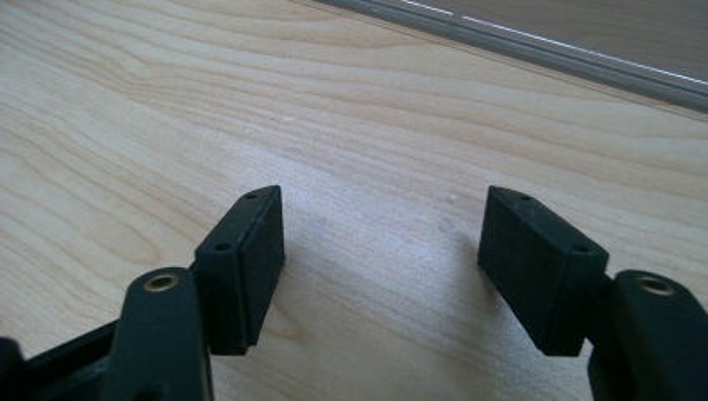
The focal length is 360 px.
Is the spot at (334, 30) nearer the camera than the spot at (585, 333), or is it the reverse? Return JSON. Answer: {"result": "spot at (585, 333)"}
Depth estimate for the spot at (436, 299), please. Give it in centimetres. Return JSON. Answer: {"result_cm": 10.3}
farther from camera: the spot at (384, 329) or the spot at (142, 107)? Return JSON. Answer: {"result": "spot at (142, 107)"}
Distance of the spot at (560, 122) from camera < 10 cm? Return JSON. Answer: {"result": false}
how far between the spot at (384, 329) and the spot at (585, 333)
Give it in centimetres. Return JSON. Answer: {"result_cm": 4.8}
